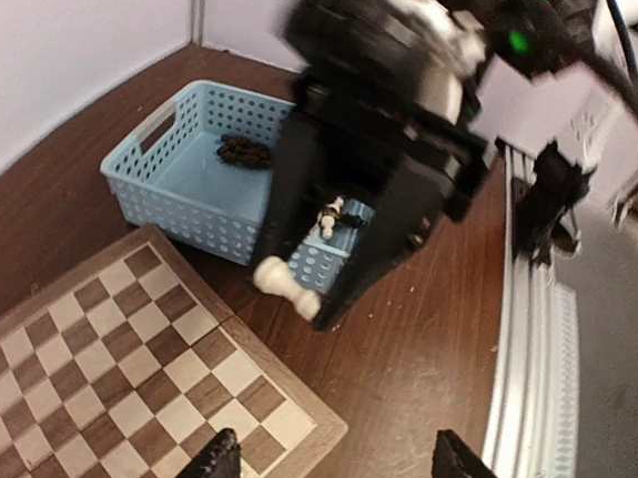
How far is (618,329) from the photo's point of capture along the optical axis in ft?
1.426

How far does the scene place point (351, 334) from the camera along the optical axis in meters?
0.366

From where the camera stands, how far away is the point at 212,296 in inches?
13.14

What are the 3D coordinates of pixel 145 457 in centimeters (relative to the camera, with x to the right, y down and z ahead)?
(-13.5, 16.5, 23.3)

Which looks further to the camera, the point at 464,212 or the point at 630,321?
the point at 630,321

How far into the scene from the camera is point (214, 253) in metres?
0.385

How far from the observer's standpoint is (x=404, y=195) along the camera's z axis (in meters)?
0.144

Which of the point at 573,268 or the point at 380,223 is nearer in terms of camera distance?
the point at 380,223

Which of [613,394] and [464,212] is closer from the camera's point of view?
[464,212]

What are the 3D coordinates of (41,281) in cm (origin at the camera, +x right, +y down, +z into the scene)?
(-30.0, 4.1, 32.7)

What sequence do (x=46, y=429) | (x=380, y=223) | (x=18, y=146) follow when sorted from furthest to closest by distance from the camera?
(x=18, y=146) > (x=46, y=429) > (x=380, y=223)

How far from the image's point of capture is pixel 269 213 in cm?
15.8

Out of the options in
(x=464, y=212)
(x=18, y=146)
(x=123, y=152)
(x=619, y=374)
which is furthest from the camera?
(x=18, y=146)

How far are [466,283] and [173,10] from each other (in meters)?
0.762

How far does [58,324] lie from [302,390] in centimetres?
23.2

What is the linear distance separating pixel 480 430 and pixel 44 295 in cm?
45.2

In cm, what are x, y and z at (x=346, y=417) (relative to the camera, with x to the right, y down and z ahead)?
(2.4, 16.1, 31.0)

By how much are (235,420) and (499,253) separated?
16.05 inches

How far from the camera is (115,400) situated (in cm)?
25.5

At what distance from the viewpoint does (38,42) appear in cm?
39.9

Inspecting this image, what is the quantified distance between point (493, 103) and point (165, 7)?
69.0 centimetres

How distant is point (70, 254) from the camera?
355 mm

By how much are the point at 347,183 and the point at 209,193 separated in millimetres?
293
